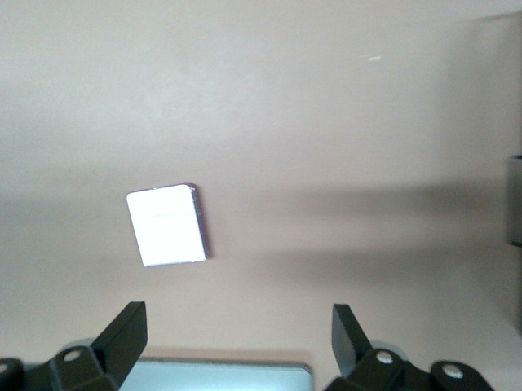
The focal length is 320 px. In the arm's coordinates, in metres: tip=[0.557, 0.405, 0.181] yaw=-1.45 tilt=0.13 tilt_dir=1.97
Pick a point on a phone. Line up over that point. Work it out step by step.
Phone: at (166, 223)
Spot straight below the gripper: (271, 226)
Error right in the image ≈ -0.117 m
Error up in the image ≈ 0.003 m
Image right, in the arm's axes = (cos(yaw), sin(yaw)) = (cos(-1.45), sin(-1.45)) = (0.121, -0.993)
Image up, in the arm's axes = (-sin(yaw), cos(yaw)) = (0.993, 0.121)
Move = error right * image right + error up * image up = -0.117 * (0.121, -0.993) + 0.003 * (0.993, 0.121) = (-0.011, 0.117) m
Goal = tip + move = (0.557, 0.405) + (-0.011, 0.117) = (0.546, 0.522) m
Length of the move = sqrt((-0.011)^2 + 0.117^2) = 0.118 m
Already lined up (within 0.02 m)? 0.118 >= 0.02, so no
